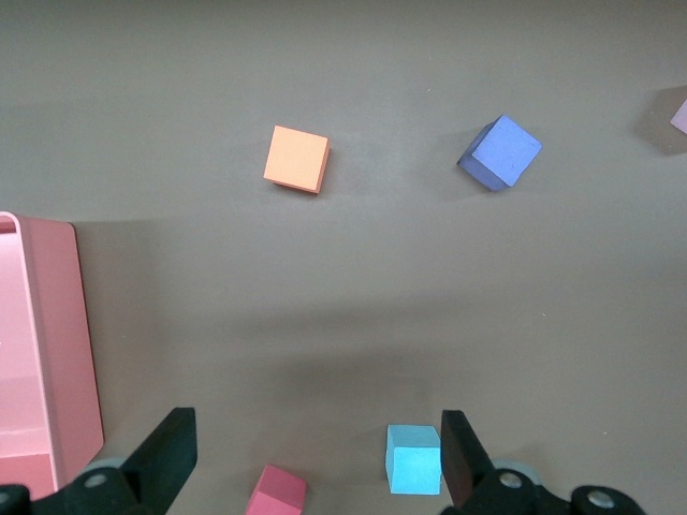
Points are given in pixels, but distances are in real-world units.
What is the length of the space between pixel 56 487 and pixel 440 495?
1.506 feet

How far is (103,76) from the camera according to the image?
1.644 ft

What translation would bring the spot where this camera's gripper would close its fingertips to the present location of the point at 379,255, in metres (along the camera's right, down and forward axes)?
(0.052, -0.070, 0.364)

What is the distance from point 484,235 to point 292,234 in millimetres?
243

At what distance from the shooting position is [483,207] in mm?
525

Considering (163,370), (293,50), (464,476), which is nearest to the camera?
(464,476)

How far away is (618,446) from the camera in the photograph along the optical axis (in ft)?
1.834

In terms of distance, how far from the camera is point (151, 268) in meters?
0.524

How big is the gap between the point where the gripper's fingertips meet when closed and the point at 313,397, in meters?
0.398

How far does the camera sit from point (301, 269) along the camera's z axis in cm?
52.8

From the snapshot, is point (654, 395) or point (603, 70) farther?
point (654, 395)

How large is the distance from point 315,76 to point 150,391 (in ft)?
1.482

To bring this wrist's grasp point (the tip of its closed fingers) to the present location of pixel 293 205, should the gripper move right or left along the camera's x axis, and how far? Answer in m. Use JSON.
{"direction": "left", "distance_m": 0.056}

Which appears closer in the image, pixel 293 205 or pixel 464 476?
pixel 464 476

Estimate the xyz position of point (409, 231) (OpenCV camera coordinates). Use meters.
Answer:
(0.079, -0.039, 0.526)

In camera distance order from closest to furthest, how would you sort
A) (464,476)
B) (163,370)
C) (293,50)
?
(464,476), (293,50), (163,370)

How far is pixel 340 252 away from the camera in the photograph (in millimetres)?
527

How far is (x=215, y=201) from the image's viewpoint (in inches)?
20.37

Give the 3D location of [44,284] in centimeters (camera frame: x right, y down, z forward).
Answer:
(-32.4, 2.4, 44.1)

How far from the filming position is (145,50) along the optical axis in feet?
1.638

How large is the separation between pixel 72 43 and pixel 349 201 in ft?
1.259

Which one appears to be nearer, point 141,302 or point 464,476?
point 464,476

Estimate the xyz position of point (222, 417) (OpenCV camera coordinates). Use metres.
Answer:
(-0.163, 0.205, 0.544)

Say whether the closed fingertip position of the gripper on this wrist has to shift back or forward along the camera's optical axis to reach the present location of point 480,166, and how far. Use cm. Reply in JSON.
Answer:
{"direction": "forward", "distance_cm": 30.7}

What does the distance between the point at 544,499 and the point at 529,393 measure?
501mm

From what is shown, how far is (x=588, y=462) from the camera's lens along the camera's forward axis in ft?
1.838

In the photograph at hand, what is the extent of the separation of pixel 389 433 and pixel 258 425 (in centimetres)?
17.2
